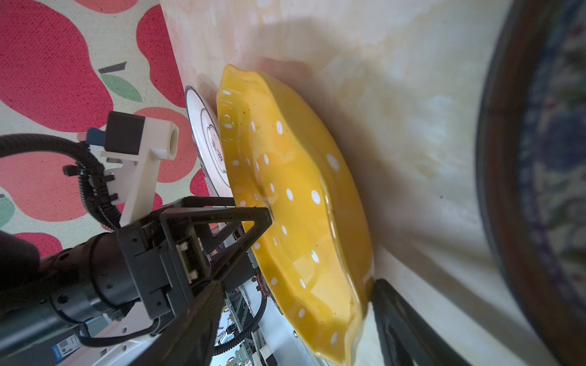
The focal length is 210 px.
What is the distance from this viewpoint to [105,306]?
0.155 m

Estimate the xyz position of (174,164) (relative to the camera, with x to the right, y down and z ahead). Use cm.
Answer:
(-31.5, -2.5, 52.8)

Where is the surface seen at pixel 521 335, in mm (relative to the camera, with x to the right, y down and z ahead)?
(76, 51, 69)

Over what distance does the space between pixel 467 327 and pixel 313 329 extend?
10.3 cm

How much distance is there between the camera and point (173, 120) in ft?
1.570

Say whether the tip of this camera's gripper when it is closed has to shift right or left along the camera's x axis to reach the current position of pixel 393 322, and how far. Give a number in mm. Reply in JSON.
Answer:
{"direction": "right", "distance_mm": 37}

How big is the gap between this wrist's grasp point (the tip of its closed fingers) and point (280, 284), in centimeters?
11.9

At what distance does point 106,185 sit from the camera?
6.87 inches

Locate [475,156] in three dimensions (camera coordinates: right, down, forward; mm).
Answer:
(55, -5, 63)

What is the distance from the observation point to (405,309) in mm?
73

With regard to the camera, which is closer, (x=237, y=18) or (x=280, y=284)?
(x=237, y=18)

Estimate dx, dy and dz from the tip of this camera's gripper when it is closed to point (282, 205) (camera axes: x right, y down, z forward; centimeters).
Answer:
(-0.9, -2.8, 6.8)

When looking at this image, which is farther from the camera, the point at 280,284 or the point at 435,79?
the point at 280,284

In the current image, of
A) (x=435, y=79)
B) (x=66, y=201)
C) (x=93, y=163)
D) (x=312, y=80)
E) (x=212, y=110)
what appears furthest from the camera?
(x=66, y=201)

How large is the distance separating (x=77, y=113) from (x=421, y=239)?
55.6cm

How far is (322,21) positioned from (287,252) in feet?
0.517

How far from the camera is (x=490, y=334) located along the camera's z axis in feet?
0.254

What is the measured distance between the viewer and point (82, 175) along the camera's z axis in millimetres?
165

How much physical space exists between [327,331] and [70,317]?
0.184 metres

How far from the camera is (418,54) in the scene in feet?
0.218

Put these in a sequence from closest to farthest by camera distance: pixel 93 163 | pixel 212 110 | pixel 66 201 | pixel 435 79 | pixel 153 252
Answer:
1. pixel 435 79
2. pixel 153 252
3. pixel 93 163
4. pixel 212 110
5. pixel 66 201

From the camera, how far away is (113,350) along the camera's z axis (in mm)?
249

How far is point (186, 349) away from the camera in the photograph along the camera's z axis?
0.221 feet

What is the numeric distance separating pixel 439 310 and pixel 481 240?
0.043 meters

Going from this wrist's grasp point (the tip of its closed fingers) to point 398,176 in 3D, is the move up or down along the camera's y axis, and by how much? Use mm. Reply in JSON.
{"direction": "up", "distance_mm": 50}

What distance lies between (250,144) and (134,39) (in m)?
0.387

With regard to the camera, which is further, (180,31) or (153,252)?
(180,31)
